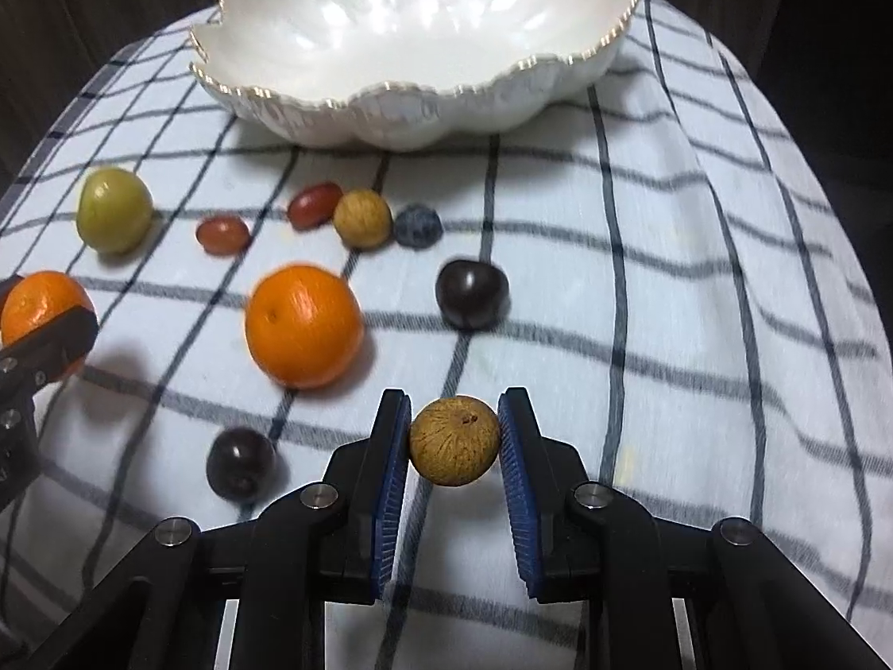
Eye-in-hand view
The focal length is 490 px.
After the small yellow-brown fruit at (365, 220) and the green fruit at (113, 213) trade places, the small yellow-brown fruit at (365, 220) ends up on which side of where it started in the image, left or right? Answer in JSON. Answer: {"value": "left"}
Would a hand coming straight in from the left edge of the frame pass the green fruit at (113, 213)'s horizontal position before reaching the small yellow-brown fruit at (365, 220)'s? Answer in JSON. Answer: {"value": "yes"}
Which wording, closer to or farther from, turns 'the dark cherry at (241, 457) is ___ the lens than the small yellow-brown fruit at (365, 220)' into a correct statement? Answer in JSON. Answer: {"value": "closer to"}
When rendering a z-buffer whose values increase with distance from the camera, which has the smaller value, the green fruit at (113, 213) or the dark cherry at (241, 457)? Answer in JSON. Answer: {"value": "the dark cherry"}
